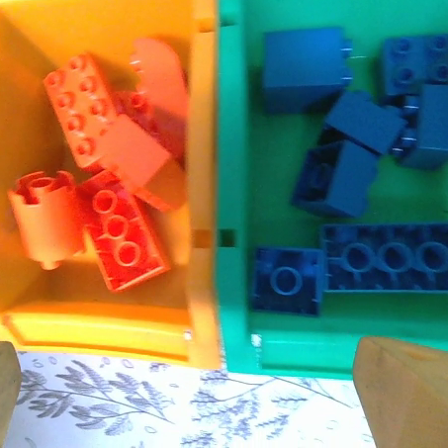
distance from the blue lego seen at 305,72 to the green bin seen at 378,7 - 39 mm
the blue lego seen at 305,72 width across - 41 mm
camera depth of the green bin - 166 mm
